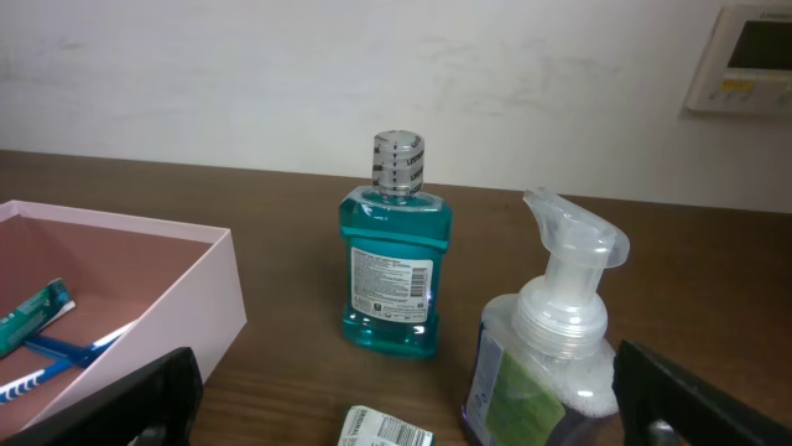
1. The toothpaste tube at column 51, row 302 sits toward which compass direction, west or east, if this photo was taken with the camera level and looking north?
west
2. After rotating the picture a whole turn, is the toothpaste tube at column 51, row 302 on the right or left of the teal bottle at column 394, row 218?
left
